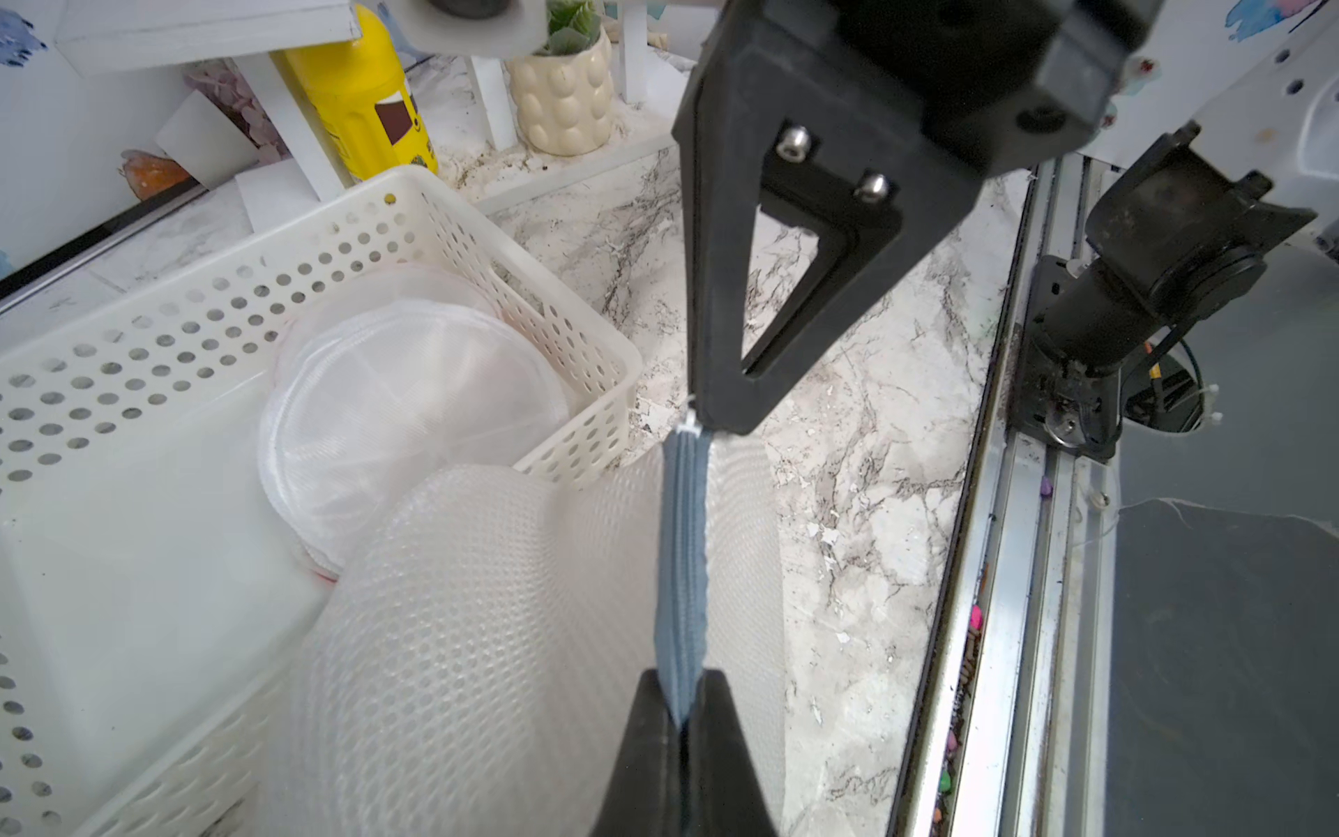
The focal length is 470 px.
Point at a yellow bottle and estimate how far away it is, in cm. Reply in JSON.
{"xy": [351, 77], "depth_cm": 34.0}
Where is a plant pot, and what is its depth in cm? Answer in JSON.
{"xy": [560, 85], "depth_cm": 41.8}
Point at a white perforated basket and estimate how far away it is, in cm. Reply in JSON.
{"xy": [160, 600], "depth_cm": 26.4}
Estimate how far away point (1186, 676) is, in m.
0.28
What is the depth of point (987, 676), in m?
0.28
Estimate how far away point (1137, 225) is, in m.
0.29
